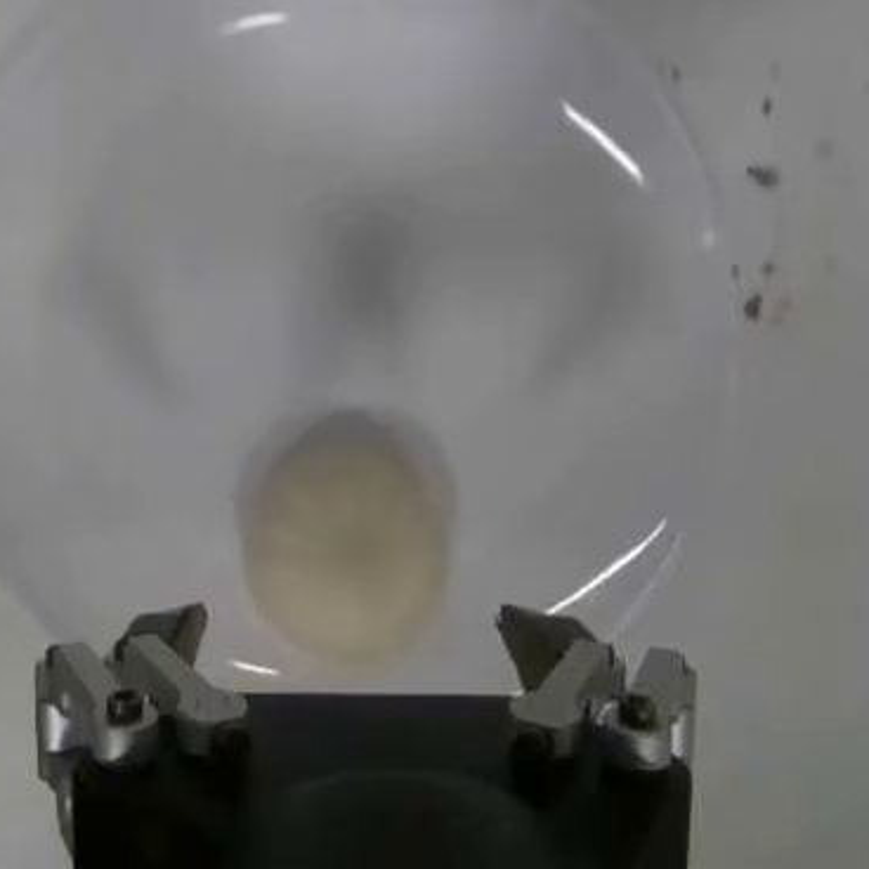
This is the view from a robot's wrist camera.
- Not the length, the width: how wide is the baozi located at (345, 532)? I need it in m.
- Maybe 0.09 m.
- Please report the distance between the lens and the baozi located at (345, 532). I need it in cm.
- I'd say 33 cm.
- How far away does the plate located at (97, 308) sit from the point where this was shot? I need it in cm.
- The camera is 31 cm from the plate located at (97, 308).
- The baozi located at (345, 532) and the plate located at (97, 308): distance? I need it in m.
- I get 0.13 m.
